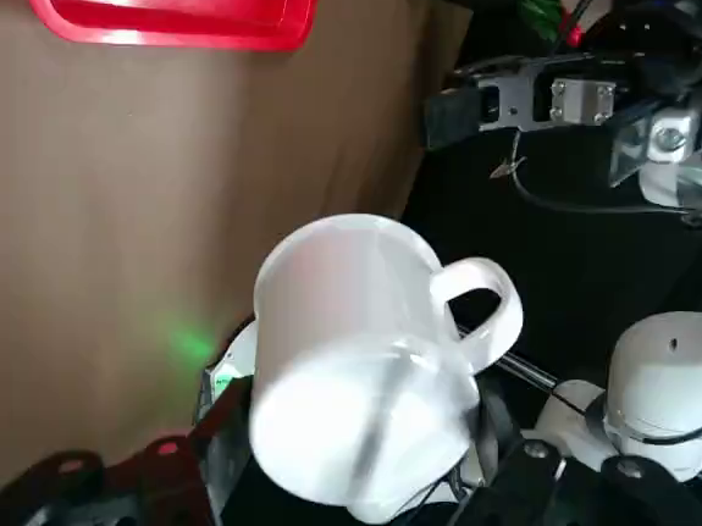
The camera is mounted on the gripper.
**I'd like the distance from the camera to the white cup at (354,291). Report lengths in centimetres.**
Approximately 13.8 centimetres.

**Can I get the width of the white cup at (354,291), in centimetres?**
Approximately 7.0 centimetres.

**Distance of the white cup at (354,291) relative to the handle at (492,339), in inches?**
Approximately 1.7 inches.

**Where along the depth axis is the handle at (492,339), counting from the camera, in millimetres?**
Approximately 143 millimetres.

